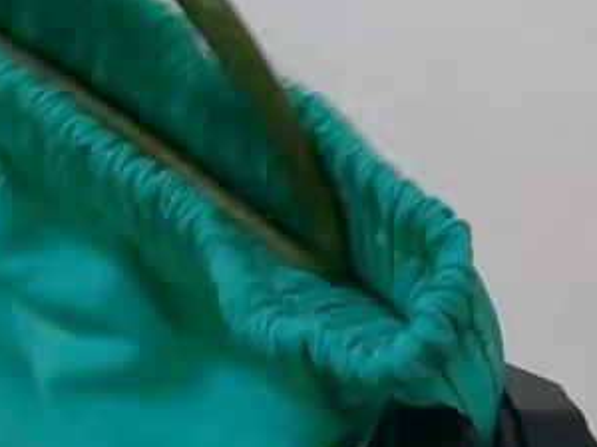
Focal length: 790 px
point (414, 255) to point (410, 207) dist (metres) ... 0.005
point (275, 241) distance from viewpoint (metres) ... 0.087
distance from camera to point (410, 207) (metres) ... 0.078
point (321, 140) distance to camera (metres) ... 0.085
depth reading for point (369, 169) (metres) ... 0.082
distance from camera to point (414, 255) (metres) ... 0.078
